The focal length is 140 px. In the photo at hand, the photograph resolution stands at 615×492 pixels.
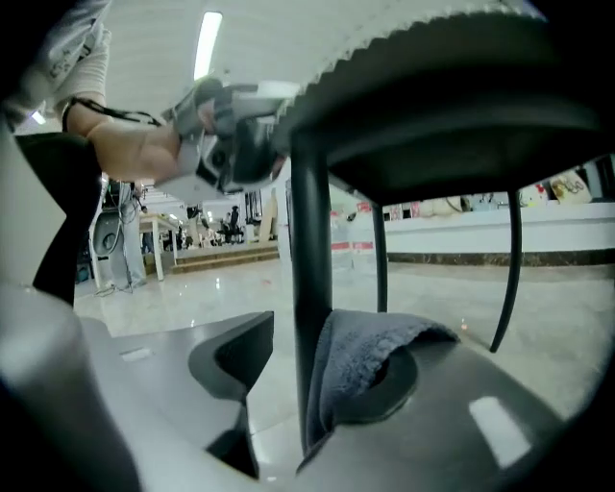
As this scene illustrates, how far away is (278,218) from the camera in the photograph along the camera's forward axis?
3459 mm

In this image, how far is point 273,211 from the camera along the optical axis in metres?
3.469

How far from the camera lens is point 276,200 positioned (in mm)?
3471

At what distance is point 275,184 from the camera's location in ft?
11.190

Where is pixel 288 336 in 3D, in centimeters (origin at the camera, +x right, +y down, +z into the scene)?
(-5.5, 31.4, 43.7)

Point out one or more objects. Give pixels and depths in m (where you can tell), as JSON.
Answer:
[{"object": "black chair leg", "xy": [310, 241], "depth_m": 0.097}, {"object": "grey cloth", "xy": [370, 360]}]

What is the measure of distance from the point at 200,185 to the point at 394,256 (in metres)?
1.530

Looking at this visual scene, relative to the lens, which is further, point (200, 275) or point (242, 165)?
point (200, 275)

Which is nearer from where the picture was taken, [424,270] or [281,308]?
[281,308]

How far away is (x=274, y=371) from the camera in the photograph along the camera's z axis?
0.290 meters

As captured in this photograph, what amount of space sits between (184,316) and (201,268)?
153.3cm

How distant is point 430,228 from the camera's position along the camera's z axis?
967 mm

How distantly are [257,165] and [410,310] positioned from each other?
25.82 inches

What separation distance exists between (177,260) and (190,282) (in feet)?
3.165

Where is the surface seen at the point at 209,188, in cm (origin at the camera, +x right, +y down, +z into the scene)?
(-10.0, -5.7, 13.0)

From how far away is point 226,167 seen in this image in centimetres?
12.9

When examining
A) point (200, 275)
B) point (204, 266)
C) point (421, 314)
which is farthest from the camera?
point (204, 266)

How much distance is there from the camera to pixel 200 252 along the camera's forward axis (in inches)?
79.99
